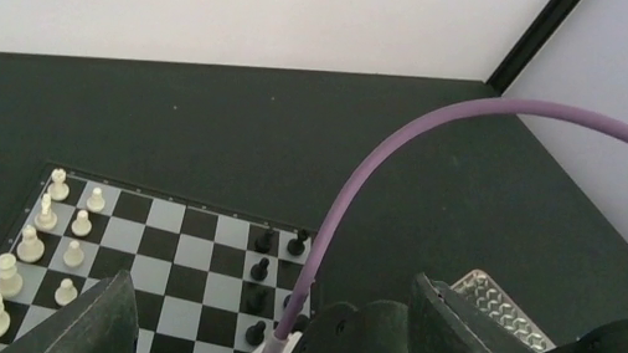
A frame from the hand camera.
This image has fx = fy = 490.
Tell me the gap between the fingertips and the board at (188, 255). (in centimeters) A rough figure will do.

Around 35 cm, I'd say.

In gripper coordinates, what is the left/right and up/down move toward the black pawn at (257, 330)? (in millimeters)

Shift 15 mm to the left and 238 mm down.

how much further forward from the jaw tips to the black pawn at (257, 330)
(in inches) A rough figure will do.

Looks like 8 in.

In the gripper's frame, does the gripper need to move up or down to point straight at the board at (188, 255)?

For pointing at the board at (188, 255), the required vertical shift in gripper coordinates is down.

